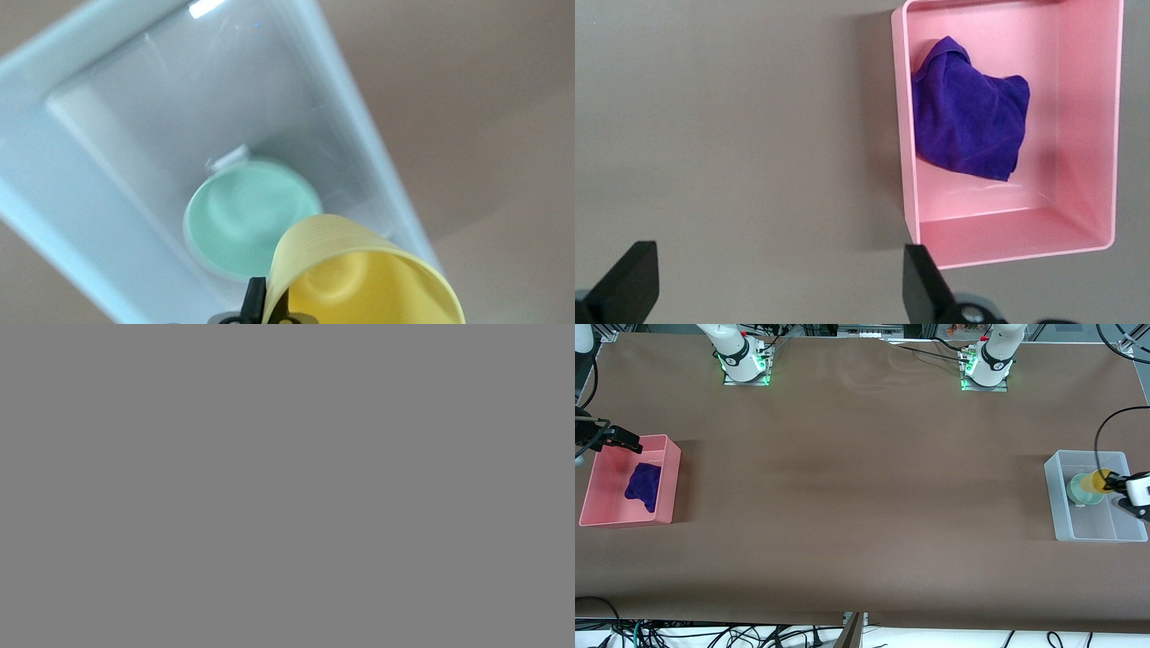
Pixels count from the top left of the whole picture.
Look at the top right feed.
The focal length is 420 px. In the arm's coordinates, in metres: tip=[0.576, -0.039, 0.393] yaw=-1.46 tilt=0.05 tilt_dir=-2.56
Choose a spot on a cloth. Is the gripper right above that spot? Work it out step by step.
Cloth: pixel (971, 120)
Spot straight below the gripper: (795, 98)
Gap right in the picture ≈ 0.226 m
Gap up in the picture ≈ -0.027 m
Picture right, in the arm's axes = (cos(yaw), sin(yaw)) = (cos(-1.46), sin(-1.46)) = (0.111, -0.994)
Picture up, in the arm's axes = (-sin(yaw), cos(yaw)) = (0.994, 0.111)
Move = gap right × picture right + gap up × picture up = 0.226 × (0.111, -0.994) + (-0.027) × (0.994, 0.111) = (-0.002, -0.228) m
Target = tip + move = (0.576, -0.039) + (-0.002, -0.228) = (0.574, -0.267) m
Length of the move = √((-0.002)² + (-0.228)²) = 0.228 m
Lined up (within 0.02 m)? 0.228 ≥ 0.02, so no
